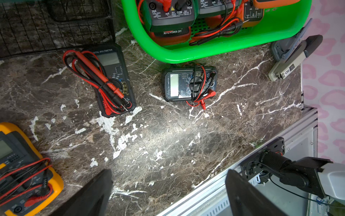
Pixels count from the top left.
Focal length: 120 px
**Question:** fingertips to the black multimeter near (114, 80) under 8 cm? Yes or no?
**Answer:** no

